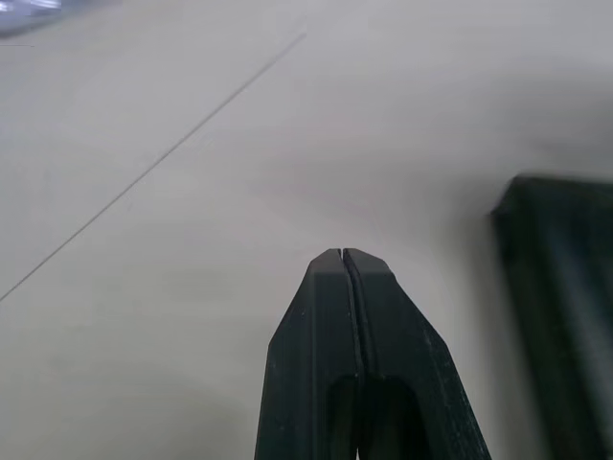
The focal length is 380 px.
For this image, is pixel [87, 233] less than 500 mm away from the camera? Yes.
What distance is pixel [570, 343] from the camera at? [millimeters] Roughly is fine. About 130 mm.
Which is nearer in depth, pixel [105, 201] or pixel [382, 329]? Pixel [382, 329].
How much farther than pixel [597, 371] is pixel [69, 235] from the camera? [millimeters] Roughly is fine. About 86 mm.
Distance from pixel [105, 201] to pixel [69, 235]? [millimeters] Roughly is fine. About 29 mm.
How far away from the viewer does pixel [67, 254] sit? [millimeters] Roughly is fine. About 200 mm.
